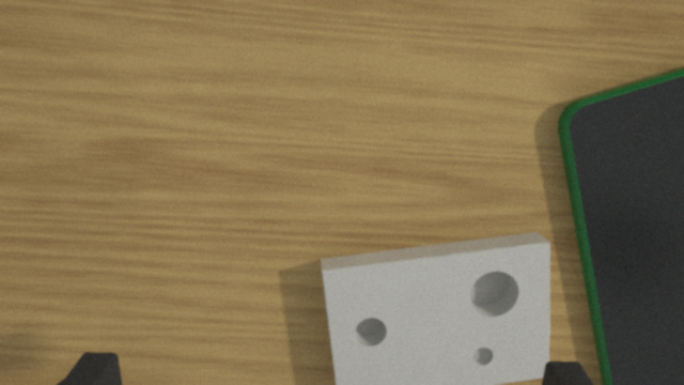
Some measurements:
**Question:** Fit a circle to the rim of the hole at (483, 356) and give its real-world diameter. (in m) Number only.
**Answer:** 0.009

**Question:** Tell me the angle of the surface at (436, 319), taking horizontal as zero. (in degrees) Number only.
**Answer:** 0

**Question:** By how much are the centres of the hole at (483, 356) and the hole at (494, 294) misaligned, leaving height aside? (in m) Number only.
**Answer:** 0.031

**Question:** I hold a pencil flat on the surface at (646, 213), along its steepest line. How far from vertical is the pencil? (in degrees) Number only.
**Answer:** 90

